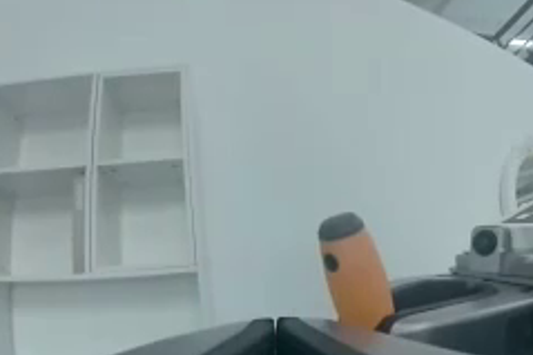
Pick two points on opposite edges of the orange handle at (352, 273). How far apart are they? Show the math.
Actual size ≈ 2.6 cm
Edges: (327, 281), (383, 265)
Apparent size = √((383 − 327)² + (281 − 265)²) = 58 px
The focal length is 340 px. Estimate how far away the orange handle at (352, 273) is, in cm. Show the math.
Depth = focal length × actual size ÷ apparent size = 340 × 2.6 ÷ 58 = 15.2 cm
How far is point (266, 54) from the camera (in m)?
1.448
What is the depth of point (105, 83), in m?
1.058
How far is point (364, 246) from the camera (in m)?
0.142
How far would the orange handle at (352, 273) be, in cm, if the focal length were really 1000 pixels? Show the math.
Depth = focal length × actual size ÷ apparent size = 1000 × 2.6 ÷ 58 = 44.8 cm
